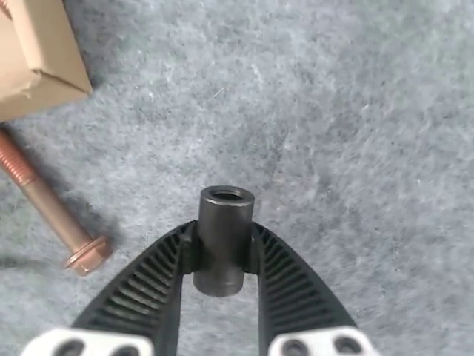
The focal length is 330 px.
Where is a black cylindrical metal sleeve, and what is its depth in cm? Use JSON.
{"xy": [225, 211], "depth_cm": 11.5}
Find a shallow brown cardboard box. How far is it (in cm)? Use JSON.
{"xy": [36, 67], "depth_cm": 10.8}
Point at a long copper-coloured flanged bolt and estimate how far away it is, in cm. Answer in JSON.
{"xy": [44, 211], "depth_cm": 14.5}
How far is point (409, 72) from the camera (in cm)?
14.4
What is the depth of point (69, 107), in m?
0.150
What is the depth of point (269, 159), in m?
0.150
